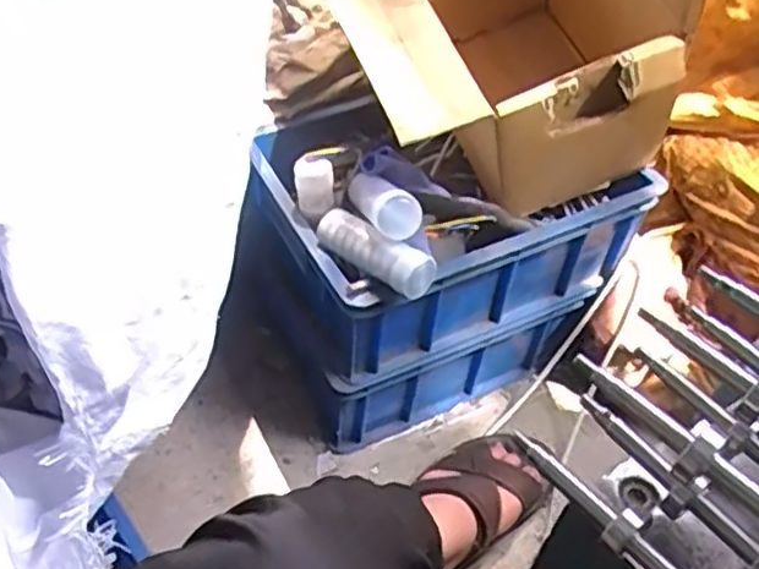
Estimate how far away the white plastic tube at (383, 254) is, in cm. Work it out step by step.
Edge pixels: (318, 222), (431, 283)
Physical size ≈ 12.4 cm
Size in the image = sqrt((431 - 318)^2 + (283 - 222)^2) = 128 px
Focal length ≈ 770 px
Distance from the camera = focal length * physical size / size in the image = 770 * 12.4 / 128 = 74.6 cm
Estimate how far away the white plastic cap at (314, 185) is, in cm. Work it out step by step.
Edge pixels: (313, 159), (315, 222)
Physical size ≈ 6.5 cm
Size in the image = sqrt((315 - 313)^2 + (222 - 159)^2) = 63 px
Distance from the camera = focal length * physical size / size in the image = 770 * 6.5 / 63 = 79.4 cm
